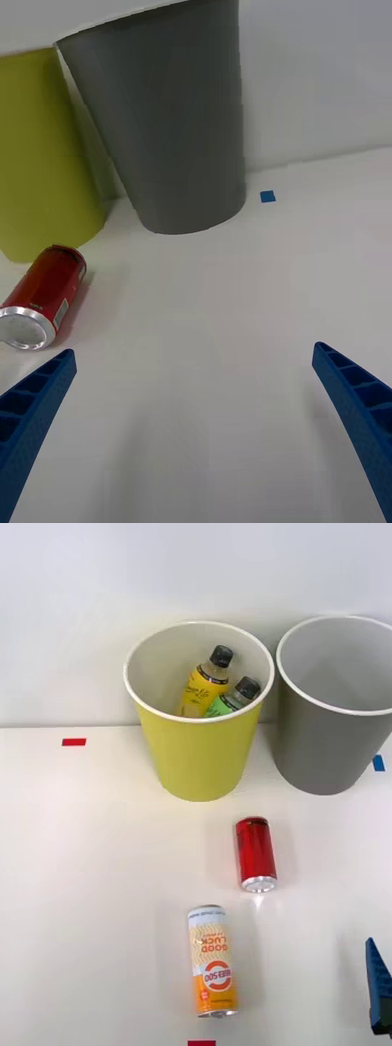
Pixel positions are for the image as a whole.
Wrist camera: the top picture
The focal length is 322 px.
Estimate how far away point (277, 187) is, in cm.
46.8
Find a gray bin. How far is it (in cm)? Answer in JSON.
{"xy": [171, 123], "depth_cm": 32.5}
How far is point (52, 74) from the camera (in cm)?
36.2
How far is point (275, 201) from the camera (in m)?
0.43
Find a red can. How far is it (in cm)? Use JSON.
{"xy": [41, 298], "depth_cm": 28.0}
